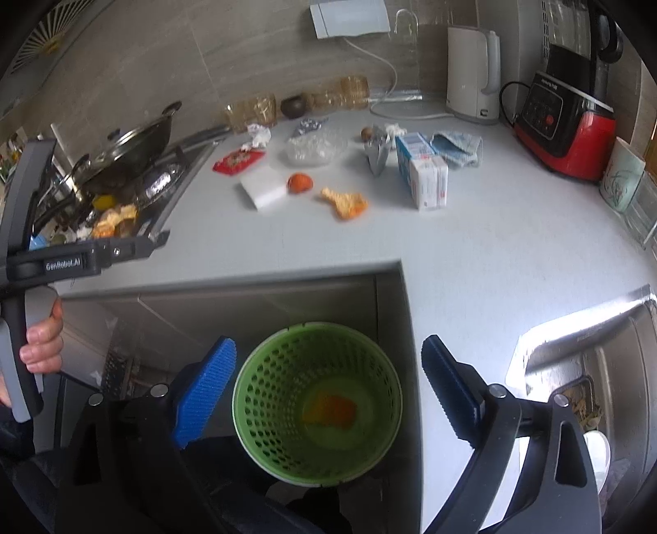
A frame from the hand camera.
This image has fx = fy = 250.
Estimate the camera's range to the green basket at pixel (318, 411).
The green basket at pixel (318, 411) sits about 54.7 centimetres away.

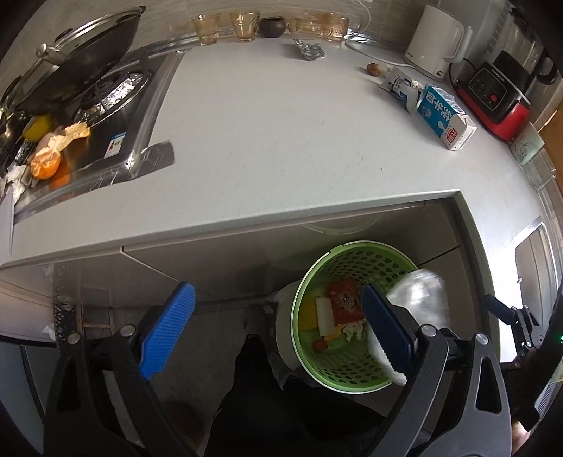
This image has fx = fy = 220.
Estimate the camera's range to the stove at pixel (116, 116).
The stove at pixel (116, 116) sits about 25.5 centimetres away.

